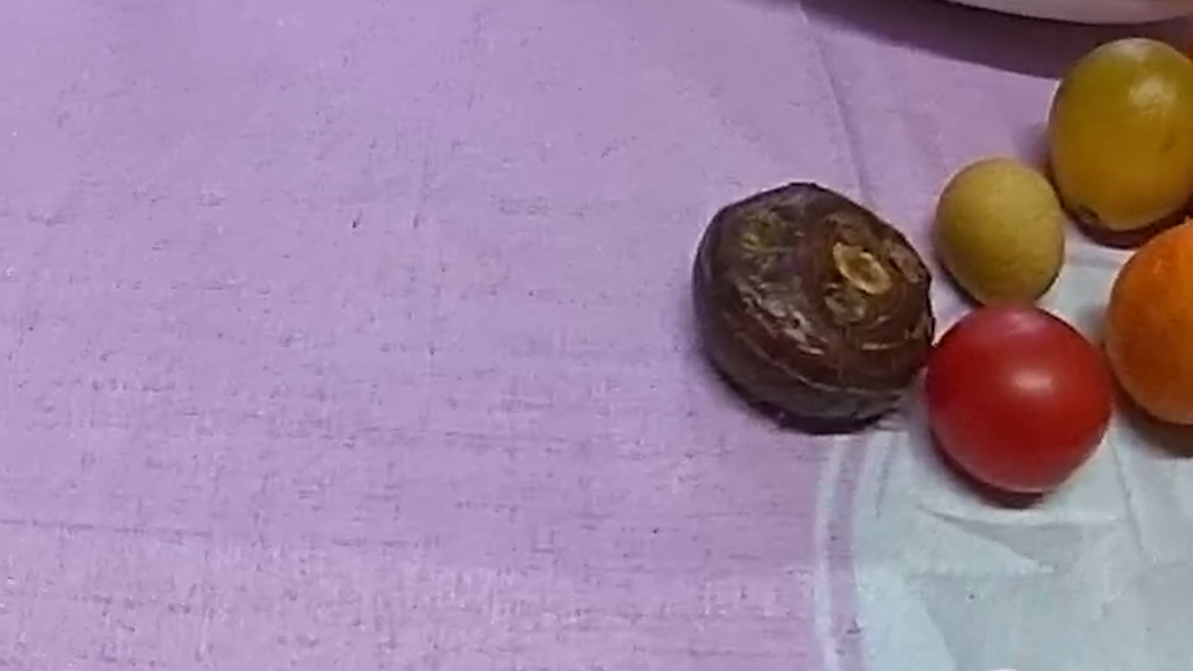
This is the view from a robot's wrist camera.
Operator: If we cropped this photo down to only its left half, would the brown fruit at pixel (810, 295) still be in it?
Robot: no
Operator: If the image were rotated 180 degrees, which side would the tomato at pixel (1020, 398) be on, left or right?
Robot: left
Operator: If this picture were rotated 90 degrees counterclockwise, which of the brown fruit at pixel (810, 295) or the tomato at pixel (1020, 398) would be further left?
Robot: the brown fruit
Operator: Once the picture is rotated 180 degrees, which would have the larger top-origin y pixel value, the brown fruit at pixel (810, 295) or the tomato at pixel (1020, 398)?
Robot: the brown fruit
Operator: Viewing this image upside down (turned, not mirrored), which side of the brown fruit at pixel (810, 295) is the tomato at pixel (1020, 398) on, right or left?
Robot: left
